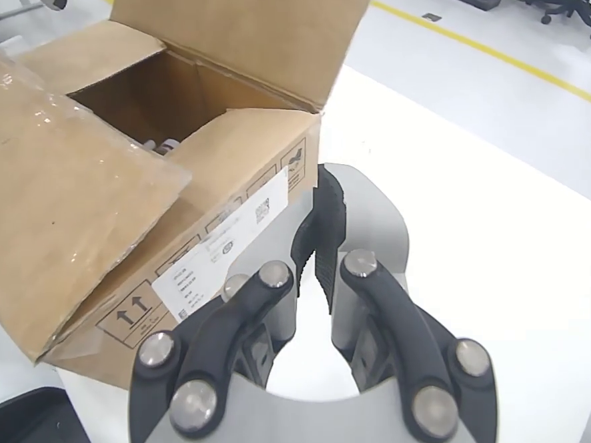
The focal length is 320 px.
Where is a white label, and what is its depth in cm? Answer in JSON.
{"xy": [195, 278], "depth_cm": 23.1}
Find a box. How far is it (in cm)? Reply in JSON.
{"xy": [62, 219], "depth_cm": 17.7}
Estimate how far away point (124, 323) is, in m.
0.192
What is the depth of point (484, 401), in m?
0.062
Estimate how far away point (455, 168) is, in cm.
45.8
